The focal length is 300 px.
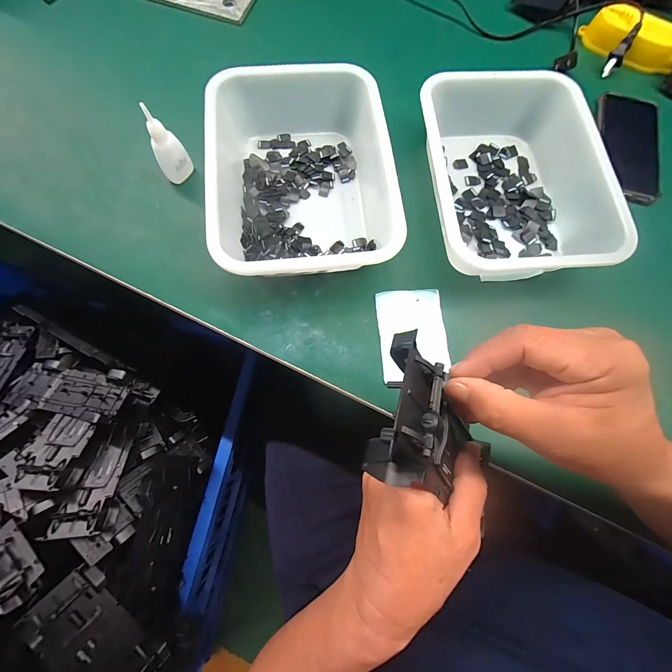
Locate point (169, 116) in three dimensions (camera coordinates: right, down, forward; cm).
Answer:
(-22.2, -29.2, 40.3)

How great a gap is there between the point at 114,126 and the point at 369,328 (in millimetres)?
417

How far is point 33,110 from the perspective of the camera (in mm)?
388

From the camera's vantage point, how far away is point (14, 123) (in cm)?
38.0

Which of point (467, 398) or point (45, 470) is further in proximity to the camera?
point (45, 470)

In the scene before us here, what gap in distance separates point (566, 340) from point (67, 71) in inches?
25.80

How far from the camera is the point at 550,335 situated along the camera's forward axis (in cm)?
15.3

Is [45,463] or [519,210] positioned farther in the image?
[45,463]

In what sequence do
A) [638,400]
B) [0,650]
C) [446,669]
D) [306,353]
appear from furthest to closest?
[0,650]
[306,353]
[446,669]
[638,400]

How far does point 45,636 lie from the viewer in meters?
0.352

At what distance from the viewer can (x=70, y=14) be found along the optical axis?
0.432 metres

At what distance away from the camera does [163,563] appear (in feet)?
1.456

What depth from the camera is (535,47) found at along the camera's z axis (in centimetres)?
43.6

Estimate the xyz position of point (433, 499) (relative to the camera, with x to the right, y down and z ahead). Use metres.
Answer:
(0.055, 0.093, 0.172)

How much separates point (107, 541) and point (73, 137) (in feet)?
1.729

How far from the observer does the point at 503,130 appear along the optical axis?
393mm

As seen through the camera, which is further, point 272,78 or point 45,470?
point 45,470

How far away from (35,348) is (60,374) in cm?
7.4

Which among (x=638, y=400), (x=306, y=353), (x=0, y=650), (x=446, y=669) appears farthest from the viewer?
(x=0, y=650)

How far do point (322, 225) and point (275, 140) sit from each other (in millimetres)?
137

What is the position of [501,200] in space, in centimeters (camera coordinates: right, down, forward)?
(20.1, -16.4, 36.8)

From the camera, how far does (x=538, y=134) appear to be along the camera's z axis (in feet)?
1.223

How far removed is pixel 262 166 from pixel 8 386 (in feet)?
1.791
